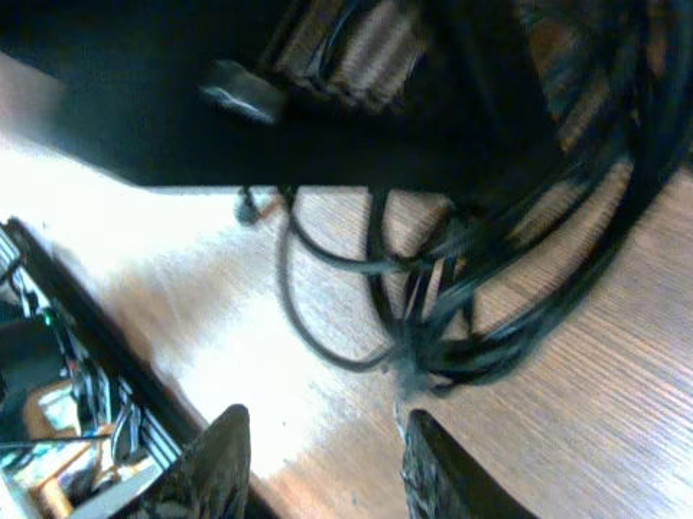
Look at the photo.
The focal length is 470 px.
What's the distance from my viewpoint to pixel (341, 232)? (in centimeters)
~20.5 centimeters
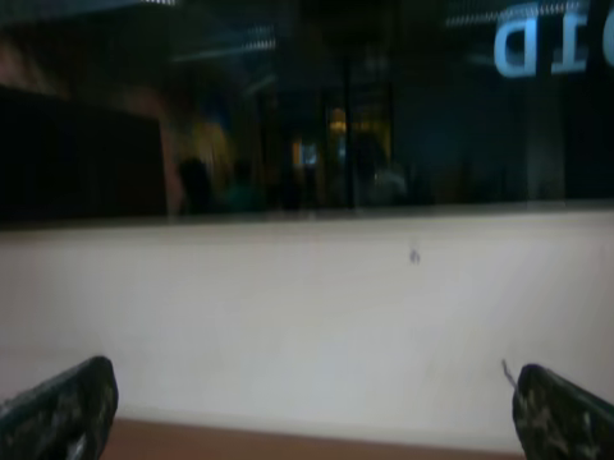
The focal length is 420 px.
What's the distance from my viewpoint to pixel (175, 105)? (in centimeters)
~80.1 centimeters
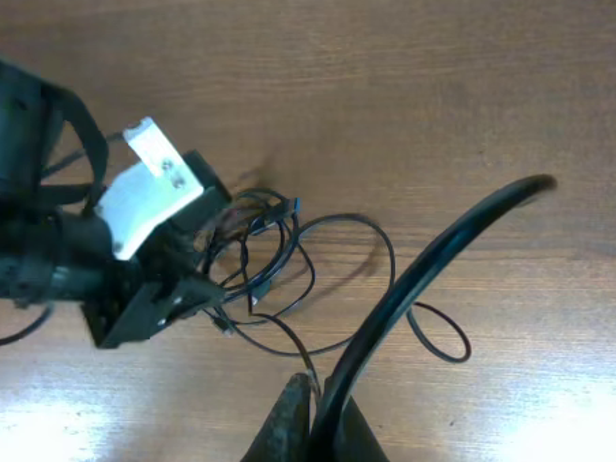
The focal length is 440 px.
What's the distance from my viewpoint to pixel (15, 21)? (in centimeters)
~51.2 centimeters
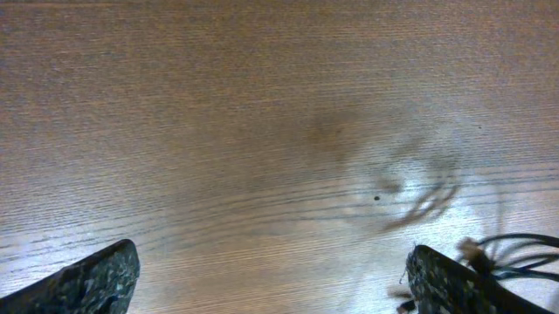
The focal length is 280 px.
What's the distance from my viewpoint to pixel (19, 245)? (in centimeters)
~19.8 centimeters
